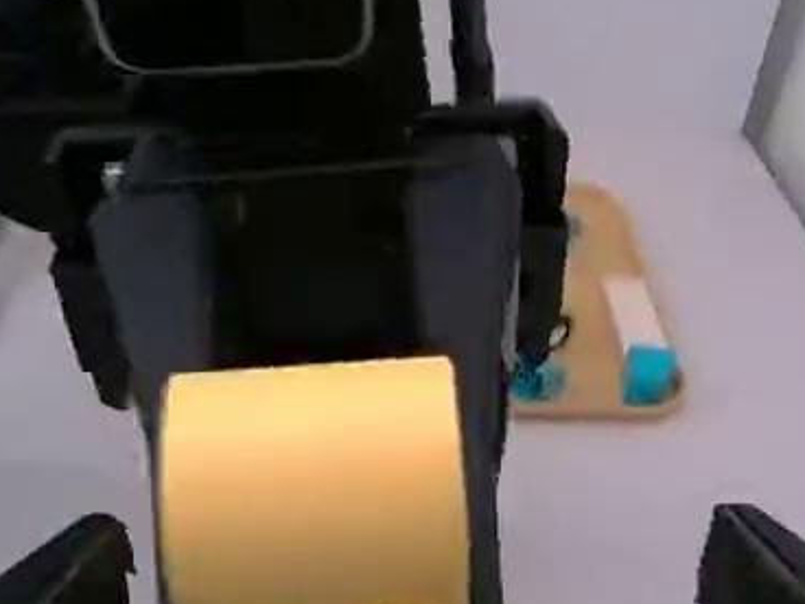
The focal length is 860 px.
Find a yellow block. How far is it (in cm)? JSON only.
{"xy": [313, 500], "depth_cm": 8.6}
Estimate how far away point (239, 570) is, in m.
0.09
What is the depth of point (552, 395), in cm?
55.6
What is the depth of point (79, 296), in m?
0.18
